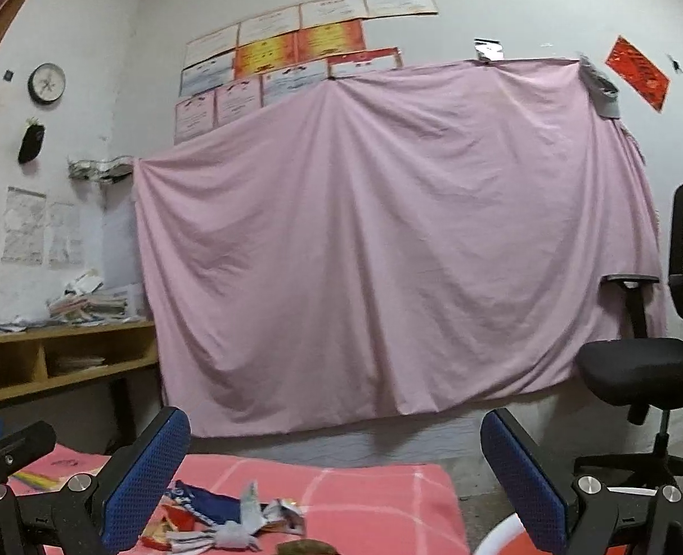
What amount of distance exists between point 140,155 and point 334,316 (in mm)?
1114

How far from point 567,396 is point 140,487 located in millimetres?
1200

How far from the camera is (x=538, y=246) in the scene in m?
0.947

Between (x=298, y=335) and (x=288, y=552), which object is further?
(x=298, y=335)

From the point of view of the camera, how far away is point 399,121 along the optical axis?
3.476ft

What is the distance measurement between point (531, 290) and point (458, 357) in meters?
0.305

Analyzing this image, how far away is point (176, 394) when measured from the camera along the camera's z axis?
41.73 inches

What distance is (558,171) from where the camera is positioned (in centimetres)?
94.6

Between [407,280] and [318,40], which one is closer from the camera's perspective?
[407,280]

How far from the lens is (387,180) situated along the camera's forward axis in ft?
3.412

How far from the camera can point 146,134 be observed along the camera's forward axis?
128.1 cm

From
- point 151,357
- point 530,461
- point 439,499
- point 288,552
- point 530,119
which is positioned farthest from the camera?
point 151,357

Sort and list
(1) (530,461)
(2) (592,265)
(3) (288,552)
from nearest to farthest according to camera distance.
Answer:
(1) (530,461) < (3) (288,552) < (2) (592,265)

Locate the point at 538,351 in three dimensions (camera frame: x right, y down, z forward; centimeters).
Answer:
(60.0, 21.1, 91.3)

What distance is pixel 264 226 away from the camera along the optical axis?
1118 mm

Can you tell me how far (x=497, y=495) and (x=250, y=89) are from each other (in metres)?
1.757

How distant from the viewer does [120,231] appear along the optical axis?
1.263 metres

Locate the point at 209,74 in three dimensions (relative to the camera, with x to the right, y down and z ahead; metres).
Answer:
(-0.561, -0.903, 1.247)

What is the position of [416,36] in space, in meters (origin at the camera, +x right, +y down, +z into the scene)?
(0.294, -0.951, 1.091)

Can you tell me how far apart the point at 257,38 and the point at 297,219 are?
2.958 feet

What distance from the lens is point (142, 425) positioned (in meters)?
1.185

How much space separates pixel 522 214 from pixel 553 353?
17.42 inches

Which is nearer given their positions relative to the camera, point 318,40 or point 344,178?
point 344,178
